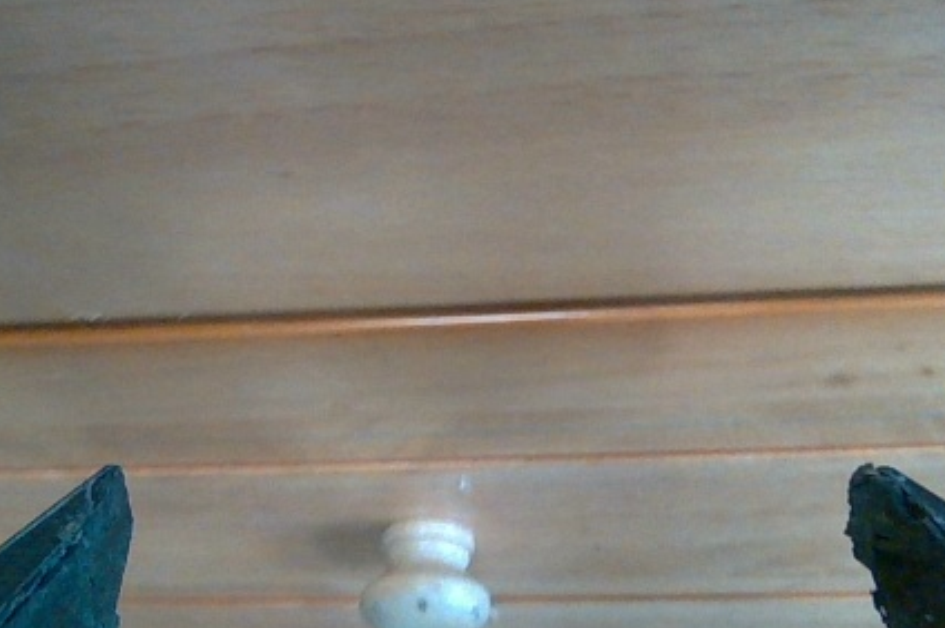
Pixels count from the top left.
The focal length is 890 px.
claw tip to the round knob near (424, 604) distance: 3 inches.
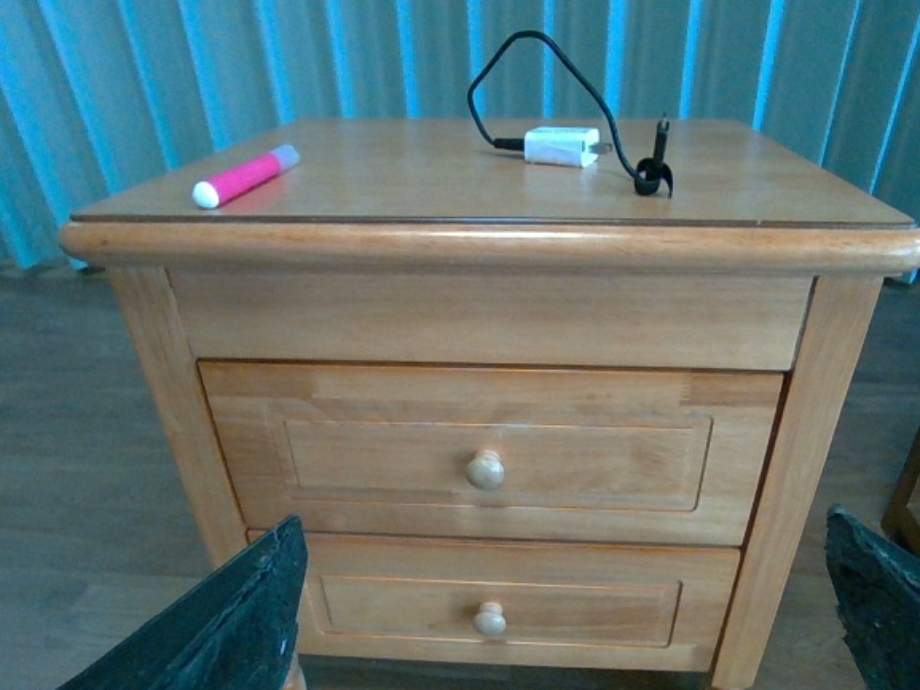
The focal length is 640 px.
claw tip to the drawer near (362, 450) distance: 14 inches.
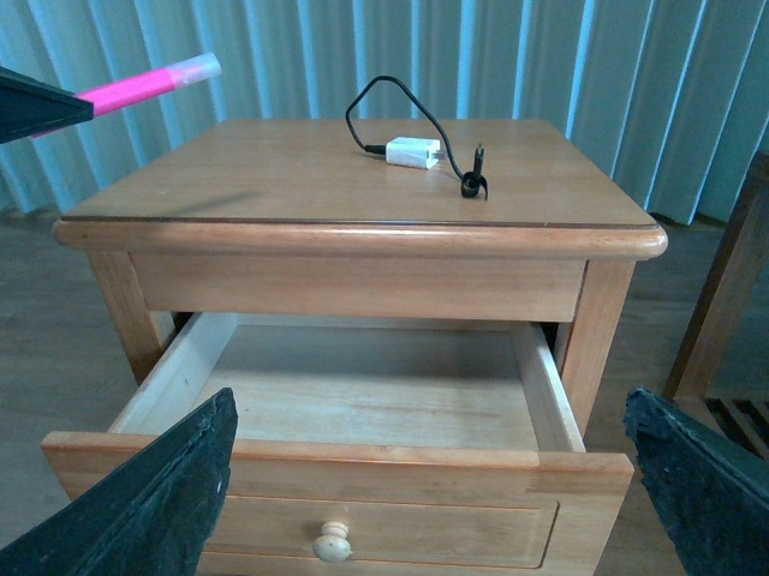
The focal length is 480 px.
claw tip to the white adapter near (417, 153) distance: 16 inches.
